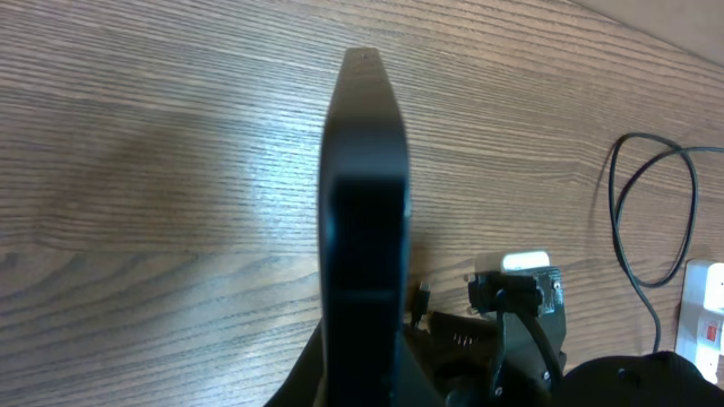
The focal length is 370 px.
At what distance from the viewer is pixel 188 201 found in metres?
0.239

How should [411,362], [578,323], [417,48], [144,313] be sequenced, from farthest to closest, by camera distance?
[578,323]
[417,48]
[144,313]
[411,362]

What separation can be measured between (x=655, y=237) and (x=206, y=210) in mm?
510

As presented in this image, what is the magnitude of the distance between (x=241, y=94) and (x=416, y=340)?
199 millimetres

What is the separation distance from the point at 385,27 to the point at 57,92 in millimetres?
218

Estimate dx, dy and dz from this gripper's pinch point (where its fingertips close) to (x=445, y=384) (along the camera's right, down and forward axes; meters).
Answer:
(0.047, 0.068, 0.111)

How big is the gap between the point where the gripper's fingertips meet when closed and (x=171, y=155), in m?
0.194

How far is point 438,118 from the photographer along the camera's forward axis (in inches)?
12.17

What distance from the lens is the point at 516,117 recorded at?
13.52 inches

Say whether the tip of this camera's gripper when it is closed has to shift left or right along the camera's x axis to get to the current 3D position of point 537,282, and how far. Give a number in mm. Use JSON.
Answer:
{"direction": "right", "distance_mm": 100}

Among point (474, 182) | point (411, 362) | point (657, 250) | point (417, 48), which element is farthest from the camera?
point (657, 250)

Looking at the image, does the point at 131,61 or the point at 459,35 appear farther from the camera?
the point at 459,35

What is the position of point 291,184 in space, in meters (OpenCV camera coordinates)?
(-0.052, -0.014, 0.265)

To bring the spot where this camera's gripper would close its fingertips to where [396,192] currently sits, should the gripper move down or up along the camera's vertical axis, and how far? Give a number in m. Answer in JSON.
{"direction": "up", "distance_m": 0.035}

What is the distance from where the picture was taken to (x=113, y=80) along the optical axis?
217 mm

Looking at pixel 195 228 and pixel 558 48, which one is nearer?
pixel 195 228

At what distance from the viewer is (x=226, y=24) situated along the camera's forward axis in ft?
0.782

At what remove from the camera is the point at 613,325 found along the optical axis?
0.430m

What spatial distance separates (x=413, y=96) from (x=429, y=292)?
0.540ft

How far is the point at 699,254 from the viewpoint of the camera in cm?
49.2

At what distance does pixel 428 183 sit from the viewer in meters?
0.310

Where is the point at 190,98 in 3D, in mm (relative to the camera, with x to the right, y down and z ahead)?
(-110, -67, 234)

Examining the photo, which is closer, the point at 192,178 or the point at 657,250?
the point at 192,178

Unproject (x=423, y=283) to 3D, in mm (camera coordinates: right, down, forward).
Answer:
(52, 68, 316)

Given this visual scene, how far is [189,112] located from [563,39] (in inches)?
13.75

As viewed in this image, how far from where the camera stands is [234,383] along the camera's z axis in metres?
0.260

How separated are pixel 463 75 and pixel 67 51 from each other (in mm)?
277
